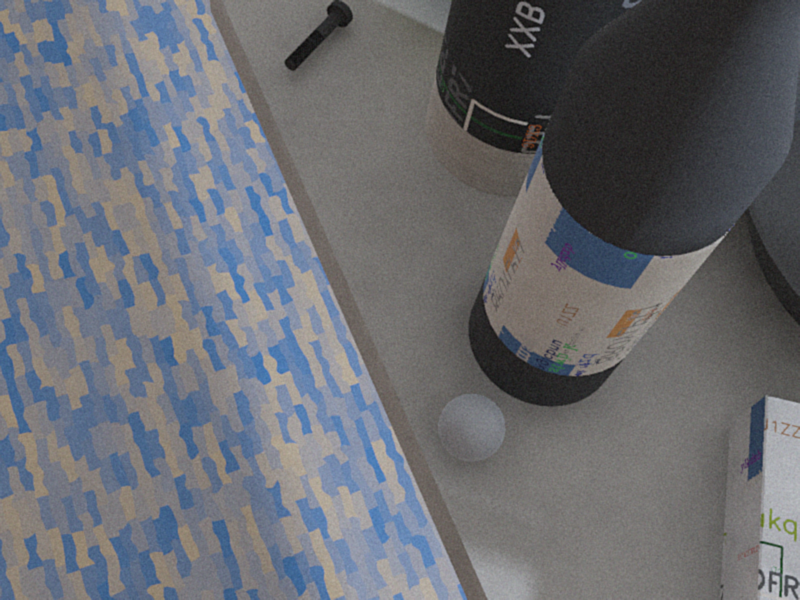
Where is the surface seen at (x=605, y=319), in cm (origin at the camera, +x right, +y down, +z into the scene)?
(8.1, 0.8, 37.8)

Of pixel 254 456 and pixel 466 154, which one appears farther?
pixel 254 456

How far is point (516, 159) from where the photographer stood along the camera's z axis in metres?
0.487

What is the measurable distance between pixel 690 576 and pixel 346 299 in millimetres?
209

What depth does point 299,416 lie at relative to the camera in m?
1.266

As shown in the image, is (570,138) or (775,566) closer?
(570,138)

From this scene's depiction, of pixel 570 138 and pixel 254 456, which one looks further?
pixel 254 456

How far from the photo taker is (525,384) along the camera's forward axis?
17.68 inches

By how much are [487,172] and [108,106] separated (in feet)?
3.567

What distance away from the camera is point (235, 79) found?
1498 millimetres

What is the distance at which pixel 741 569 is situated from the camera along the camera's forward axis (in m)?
0.418

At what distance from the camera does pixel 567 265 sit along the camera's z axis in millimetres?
356

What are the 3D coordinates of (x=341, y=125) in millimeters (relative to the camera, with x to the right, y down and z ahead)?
(-32, -95, 526)

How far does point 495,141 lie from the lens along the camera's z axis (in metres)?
0.478

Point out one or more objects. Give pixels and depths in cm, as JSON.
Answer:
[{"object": "ball", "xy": [471, 427], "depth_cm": 42.5}]

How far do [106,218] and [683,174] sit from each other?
1184 millimetres

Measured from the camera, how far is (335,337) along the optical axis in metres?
1.322

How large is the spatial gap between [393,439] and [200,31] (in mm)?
734
